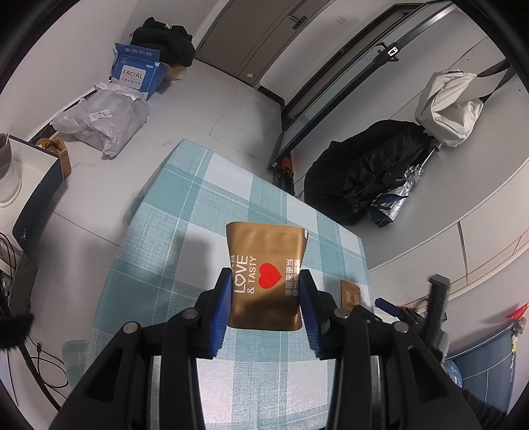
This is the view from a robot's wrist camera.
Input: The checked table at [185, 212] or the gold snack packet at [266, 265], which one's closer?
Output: The gold snack packet
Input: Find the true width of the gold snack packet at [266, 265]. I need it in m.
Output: Roughly 0.04 m
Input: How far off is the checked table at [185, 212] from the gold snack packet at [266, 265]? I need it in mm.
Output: Roughly 151 mm
